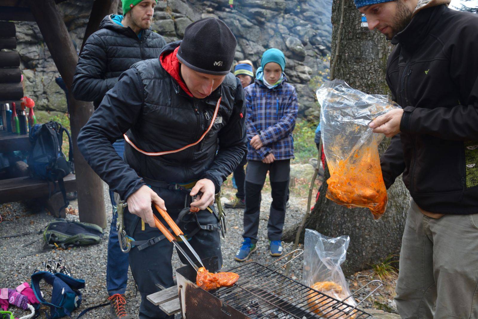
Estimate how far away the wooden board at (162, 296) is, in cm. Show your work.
Endpoints: (147, 299), (177, 288)
True size ≈ 19.0 cm
Apparent size = sqrt((177 - 147)^2 + (299 - 288)^2) = 32 px
Focal length ≈ 370 px
Depth = focal length * true size / apparent size = 370 * 19.0 / 32 = 219.7 cm
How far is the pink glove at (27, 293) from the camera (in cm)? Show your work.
Endpoints: (24, 282), (38, 304)
True size ≈ 22.2 cm
Apparent size = sqrt((38 - 24)^2 + (304 - 282)^2) = 26 px
Depth = focal length * true size / apparent size = 370 * 22.2 / 26 = 315.9 cm
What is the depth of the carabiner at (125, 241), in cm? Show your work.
Endpoints: (122, 229), (127, 253)
True size ≈ 14.4 cm
Apparent size = sqrt((127 - 122)^2 + (253 - 229)^2) = 25 px
Depth = focal length * true size / apparent size = 370 * 14.4 / 25 = 213.1 cm
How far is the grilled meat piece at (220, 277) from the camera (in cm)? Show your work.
Endpoints: (196, 271), (238, 279)
True size ≈ 23.2 cm
Apparent size = sqrt((238 - 196)^2 + (279 - 271)^2) = 43 px
Depth = focal length * true size / apparent size = 370 * 23.2 / 43 = 199.6 cm
